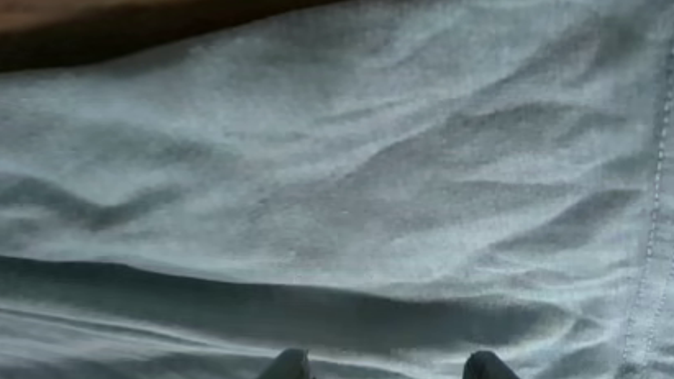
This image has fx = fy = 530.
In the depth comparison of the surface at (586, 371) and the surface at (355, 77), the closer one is the surface at (355, 77).
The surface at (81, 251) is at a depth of 16cm.
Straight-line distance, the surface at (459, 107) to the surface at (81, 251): 12cm.
